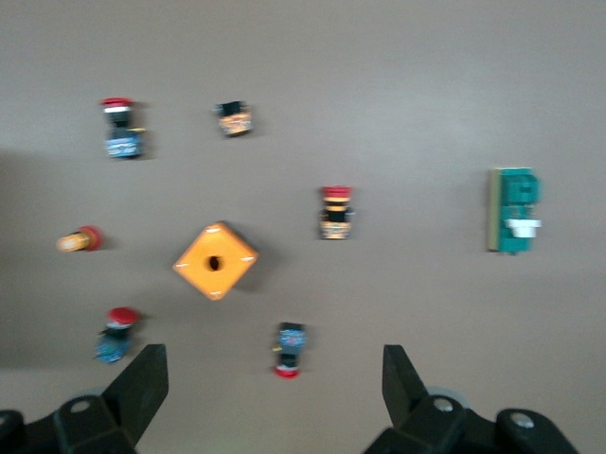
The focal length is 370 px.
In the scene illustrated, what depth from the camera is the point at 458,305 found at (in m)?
0.563

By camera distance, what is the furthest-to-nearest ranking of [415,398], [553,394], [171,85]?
[553,394] > [171,85] > [415,398]

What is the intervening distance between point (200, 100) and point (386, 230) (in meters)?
0.325

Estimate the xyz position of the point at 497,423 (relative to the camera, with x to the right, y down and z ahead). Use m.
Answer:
(0.053, 0.053, 0.100)

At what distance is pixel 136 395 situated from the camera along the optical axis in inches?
4.80

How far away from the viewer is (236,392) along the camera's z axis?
58.2cm

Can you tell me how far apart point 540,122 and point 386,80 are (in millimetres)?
230

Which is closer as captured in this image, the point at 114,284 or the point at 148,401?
the point at 148,401

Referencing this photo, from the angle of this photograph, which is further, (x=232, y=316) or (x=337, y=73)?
(x=232, y=316)

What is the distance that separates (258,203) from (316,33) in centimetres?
24.8

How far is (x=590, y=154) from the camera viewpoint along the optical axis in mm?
530

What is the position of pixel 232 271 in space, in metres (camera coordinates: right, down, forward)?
(-0.097, 0.054, 0.486)

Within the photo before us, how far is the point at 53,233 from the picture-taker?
0.538 meters

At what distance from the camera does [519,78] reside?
20.18 inches

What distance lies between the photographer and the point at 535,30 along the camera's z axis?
0.503m

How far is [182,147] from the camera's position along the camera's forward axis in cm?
52.1

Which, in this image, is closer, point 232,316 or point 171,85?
point 171,85

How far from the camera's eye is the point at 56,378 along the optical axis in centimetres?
57.4

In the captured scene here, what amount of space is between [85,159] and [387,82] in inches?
17.44

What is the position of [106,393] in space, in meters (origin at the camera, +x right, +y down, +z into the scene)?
(-0.064, 0.052, 0.116)

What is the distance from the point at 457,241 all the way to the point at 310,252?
22.1cm

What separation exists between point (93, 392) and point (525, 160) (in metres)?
0.751

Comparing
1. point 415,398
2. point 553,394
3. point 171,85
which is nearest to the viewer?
point 415,398
